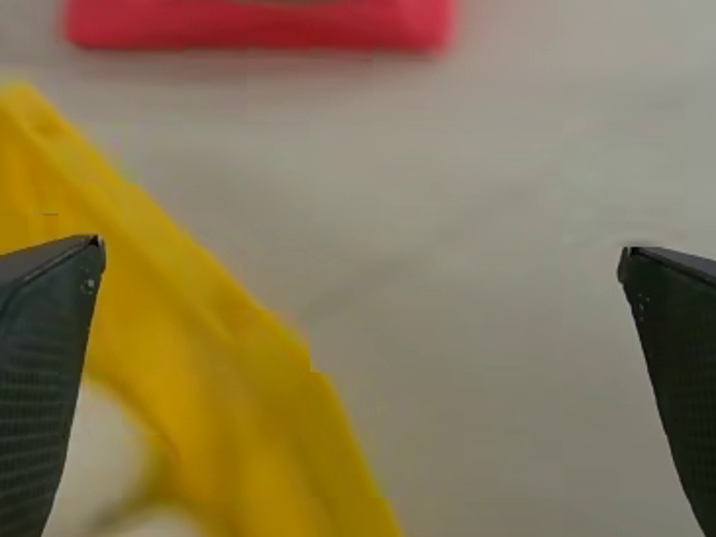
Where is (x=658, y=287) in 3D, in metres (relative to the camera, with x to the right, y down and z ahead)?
(0.035, 0.002, 0.093)

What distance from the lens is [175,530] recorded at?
0.16 m

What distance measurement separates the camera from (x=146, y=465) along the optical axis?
0.19m

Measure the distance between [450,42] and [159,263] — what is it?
30.1 cm

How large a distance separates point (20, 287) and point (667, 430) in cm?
7.1

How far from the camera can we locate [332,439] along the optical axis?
0.13m

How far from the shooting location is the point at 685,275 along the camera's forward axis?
0.09 metres

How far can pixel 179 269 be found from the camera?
155 mm

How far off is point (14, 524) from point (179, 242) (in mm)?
97

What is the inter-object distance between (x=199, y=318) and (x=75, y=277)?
60mm

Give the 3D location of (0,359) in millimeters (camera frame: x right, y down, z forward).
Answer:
(-32, 8, 67)

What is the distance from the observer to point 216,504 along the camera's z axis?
0.17 m

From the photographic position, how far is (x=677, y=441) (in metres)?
0.09

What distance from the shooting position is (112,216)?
17.0 cm

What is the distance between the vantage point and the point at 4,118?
197 millimetres

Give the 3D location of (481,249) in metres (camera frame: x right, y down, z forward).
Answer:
(0.043, -0.007, 0.275)
